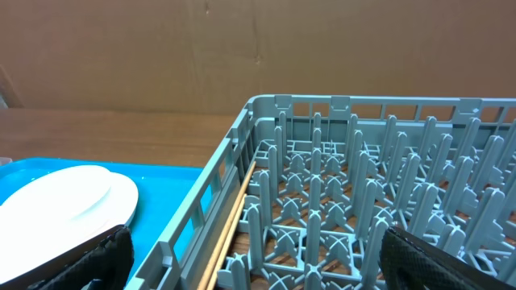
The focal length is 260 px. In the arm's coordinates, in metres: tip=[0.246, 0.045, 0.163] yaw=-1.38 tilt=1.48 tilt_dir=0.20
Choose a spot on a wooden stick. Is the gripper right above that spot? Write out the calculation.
Wooden stick: at (215, 262)
Spot straight below the gripper: below the picture
Gap right in the picture ≈ -0.048 m
Gap up in the picture ≈ 0.099 m
Picture right, in the arm's axes = (cos(yaw), sin(yaw)) = (cos(-1.38), sin(-1.38)) = (0.190, -0.982)
Picture up, in the arm's axes = (-sin(yaw), cos(yaw)) = (0.982, 0.190)
Move = gap right * picture right + gap up * picture up = -0.048 * (0.190, -0.982) + 0.099 * (0.982, 0.190) = (0.088, 0.066) m
New position = tip + move = (0.246, 0.045) + (0.088, 0.066) = (0.334, 0.111) m
Distance to move = sqrt(0.088^2 + 0.066^2) = 0.110 m
Lined up (within 0.02 m)? 0.110 >= 0.02, so no
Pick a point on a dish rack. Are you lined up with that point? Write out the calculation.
Dish rack: at (366, 169)
Spot straight below the gripper: below the picture
Gap right in the picture ≈ 0.119 m
Gap up in the picture ≈ 0.181 m
Picture right, in the arm's axes = (cos(yaw), sin(yaw)) = (cos(-1.38), sin(-1.38)) = (0.190, -0.982)
Picture up, in the arm's axes = (-sin(yaw), cos(yaw)) = (0.982, 0.190)
Move = gap right * picture right + gap up * picture up = 0.119 * (0.190, -0.982) + 0.181 * (0.982, 0.190) = (0.200, -0.082) m
New position = tip + move = (0.246, 0.045) + (0.200, -0.082) = (0.446, -0.037) m
Distance to move = sqrt(0.200^2 + (-0.082)^2) = 0.216 m
Lined up (within 0.02 m)? 0.216 >= 0.02, so no
